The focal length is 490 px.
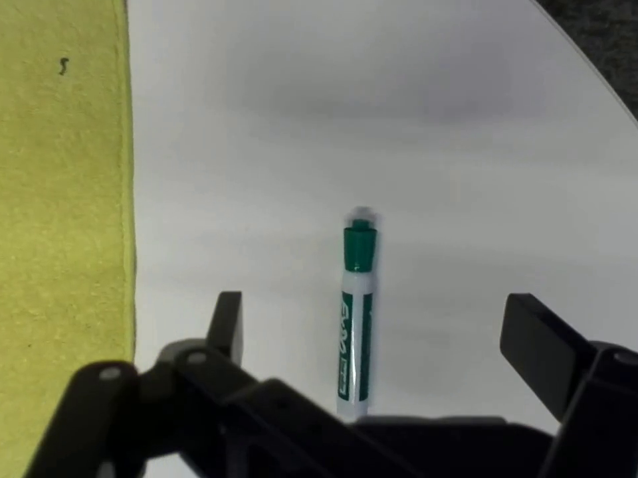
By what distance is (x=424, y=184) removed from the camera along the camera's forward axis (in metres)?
0.268

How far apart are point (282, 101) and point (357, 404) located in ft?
0.587

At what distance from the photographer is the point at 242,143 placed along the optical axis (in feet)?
0.876

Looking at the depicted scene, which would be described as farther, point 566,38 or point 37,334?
point 37,334

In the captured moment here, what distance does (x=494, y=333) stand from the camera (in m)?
0.283

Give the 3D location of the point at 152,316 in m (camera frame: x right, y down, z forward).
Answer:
(-0.100, 0.047, 0.286)

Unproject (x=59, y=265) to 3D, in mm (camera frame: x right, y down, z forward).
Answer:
(-153, 16, 276)

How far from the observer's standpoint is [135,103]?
10.26 inches

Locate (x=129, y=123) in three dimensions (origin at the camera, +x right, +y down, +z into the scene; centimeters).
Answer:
(-10.4, -6.4, 26.2)

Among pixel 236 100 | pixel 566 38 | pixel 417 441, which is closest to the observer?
pixel 417 441

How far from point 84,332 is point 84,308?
0.051ft

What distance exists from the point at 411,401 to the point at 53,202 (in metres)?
0.241

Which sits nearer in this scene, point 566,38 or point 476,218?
point 566,38

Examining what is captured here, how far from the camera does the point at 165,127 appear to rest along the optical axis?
10.39 inches

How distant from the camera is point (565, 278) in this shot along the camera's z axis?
264mm

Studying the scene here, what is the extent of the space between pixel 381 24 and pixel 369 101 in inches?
1.51

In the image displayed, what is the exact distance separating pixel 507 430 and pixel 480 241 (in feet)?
0.601

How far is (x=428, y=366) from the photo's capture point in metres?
0.292

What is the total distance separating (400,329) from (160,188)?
16.1cm

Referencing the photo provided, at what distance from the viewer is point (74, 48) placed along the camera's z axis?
25.3 cm

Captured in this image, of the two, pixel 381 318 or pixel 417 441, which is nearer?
pixel 417 441

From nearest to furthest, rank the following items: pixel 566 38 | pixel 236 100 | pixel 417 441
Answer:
1. pixel 417 441
2. pixel 566 38
3. pixel 236 100

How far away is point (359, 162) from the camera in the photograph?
270 mm
